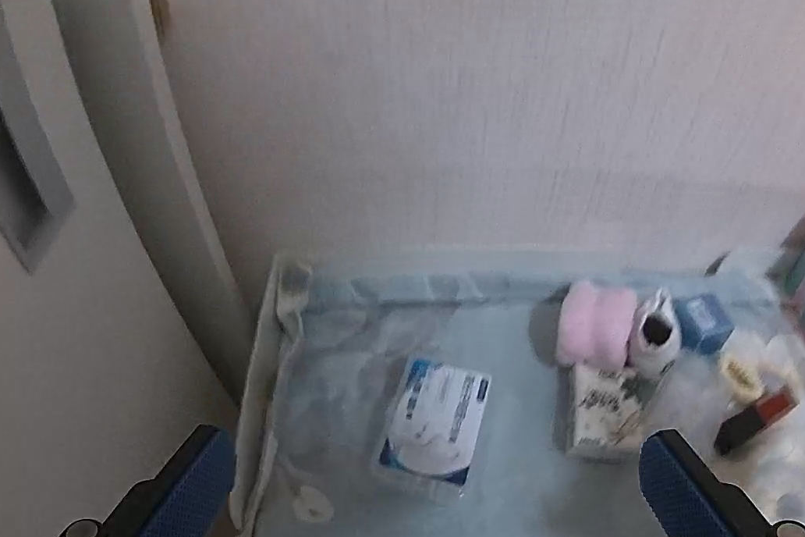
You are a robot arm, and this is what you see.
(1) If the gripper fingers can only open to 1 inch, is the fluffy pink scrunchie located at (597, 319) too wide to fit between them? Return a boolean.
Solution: True
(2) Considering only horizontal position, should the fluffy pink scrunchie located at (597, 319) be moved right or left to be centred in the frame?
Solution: Left
